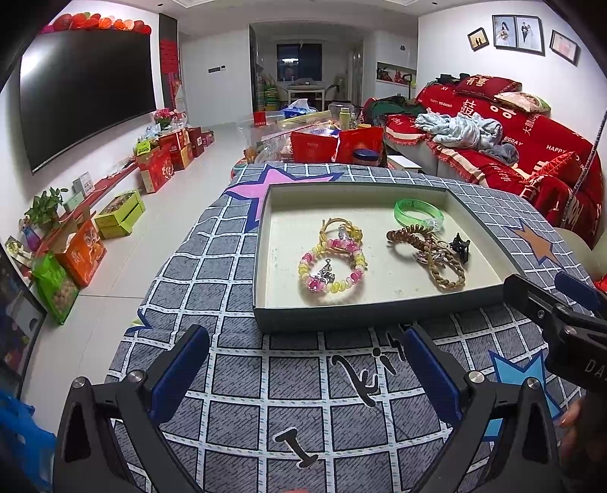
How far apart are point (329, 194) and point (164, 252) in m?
1.142

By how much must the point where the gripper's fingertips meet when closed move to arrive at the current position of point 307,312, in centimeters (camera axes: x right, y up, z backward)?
(0.1, -0.2, -3.0)

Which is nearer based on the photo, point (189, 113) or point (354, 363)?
point (354, 363)

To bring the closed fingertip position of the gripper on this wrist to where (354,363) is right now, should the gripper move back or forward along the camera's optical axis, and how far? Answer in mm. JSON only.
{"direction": "forward", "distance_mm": 31}

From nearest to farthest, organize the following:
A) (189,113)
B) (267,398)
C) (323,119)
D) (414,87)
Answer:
1. (267,398)
2. (323,119)
3. (414,87)
4. (189,113)

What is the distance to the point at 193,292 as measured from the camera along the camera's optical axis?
21.2cm

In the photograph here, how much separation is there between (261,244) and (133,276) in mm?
1141

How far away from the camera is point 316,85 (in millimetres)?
4397

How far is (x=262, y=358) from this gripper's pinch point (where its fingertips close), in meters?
0.062

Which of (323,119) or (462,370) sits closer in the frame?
(462,370)

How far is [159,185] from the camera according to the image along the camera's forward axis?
5.756ft

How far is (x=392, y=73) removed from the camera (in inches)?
128.44

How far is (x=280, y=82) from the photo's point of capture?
14.167ft

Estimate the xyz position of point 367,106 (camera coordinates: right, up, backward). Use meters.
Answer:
(0.751, 1.886, -2.361)

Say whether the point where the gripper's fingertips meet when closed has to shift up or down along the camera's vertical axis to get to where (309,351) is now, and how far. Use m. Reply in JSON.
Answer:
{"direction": "down", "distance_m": 0.035}

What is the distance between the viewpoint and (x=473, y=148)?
1112 mm

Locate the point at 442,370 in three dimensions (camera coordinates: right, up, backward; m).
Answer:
(0.050, -0.041, -0.069)

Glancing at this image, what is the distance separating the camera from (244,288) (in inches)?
8.56

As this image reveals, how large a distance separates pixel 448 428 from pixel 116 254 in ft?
5.344

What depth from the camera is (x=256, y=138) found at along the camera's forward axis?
81.5 cm

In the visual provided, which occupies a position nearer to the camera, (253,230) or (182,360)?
(182,360)

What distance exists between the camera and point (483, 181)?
0.929 metres

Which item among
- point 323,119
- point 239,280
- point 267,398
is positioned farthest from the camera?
point 323,119

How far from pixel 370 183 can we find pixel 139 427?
34.8cm

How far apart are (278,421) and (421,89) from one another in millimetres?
3797

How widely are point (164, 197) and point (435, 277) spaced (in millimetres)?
1984

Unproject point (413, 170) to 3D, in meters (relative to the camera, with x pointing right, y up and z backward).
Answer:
(0.807, 0.674, -1.537)
